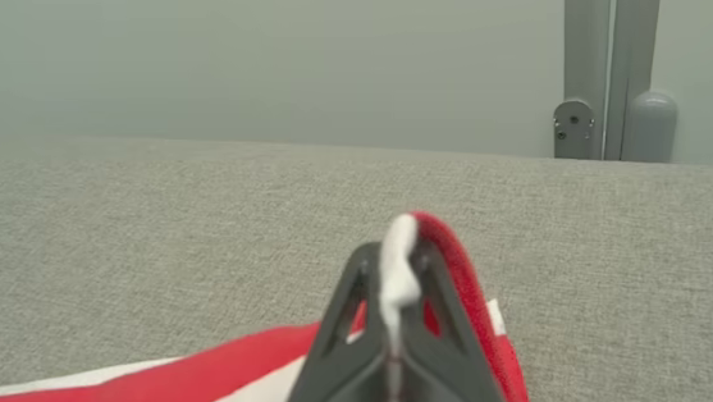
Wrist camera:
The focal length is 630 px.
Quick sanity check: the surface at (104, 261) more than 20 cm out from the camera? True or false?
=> true
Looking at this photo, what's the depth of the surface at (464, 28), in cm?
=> 55.9 cm
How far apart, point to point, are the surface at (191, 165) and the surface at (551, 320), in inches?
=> 8.8 in
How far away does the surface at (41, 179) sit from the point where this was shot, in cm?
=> 37.2 cm
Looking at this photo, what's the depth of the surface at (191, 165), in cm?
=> 36.1 cm
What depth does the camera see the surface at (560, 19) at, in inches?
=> 20.6 in
